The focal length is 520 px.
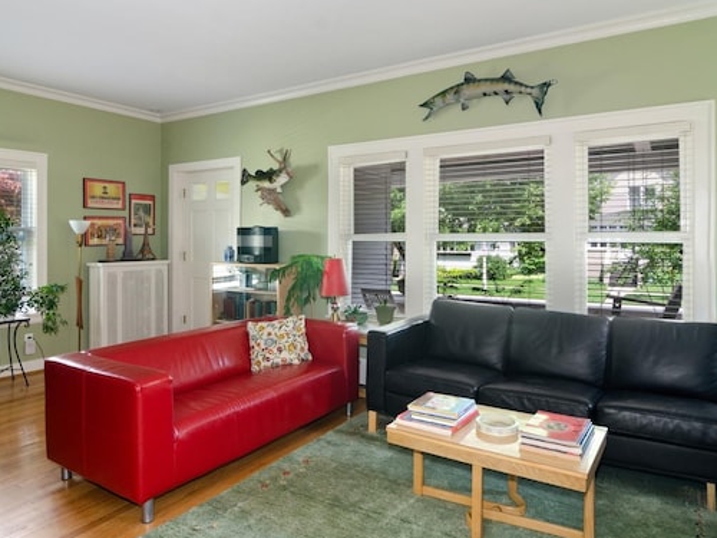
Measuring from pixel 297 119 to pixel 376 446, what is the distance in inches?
125

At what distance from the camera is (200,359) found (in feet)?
11.0

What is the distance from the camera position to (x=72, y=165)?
5.33 metres

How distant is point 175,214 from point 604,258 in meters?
4.55

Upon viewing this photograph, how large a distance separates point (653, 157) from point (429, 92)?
5.75 feet

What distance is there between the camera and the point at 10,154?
191 inches

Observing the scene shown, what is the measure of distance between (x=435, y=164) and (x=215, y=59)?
6.47 feet

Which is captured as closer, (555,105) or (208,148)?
(555,105)

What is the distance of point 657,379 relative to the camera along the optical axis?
118 inches

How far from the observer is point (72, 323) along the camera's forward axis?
542cm

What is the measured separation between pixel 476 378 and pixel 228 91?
3.65 m

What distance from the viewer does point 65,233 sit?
5308 millimetres

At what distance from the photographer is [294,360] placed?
3691 millimetres

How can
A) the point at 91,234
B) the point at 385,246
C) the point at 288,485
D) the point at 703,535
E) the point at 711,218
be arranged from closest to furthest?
the point at 703,535 → the point at 288,485 → the point at 711,218 → the point at 385,246 → the point at 91,234

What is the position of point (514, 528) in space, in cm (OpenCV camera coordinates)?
(69, 115, 234)

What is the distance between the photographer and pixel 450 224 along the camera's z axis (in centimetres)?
431

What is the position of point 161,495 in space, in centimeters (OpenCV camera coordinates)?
(-97, 112, 263)

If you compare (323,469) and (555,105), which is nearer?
(323,469)

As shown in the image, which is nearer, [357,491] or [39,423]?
[357,491]

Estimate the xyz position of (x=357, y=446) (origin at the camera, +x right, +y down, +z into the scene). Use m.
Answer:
(0.00, 1.09, 3.25)

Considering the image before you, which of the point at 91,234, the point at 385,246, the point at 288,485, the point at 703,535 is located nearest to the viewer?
the point at 703,535

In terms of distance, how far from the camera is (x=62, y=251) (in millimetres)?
5293

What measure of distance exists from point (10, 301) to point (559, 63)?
4.86 m
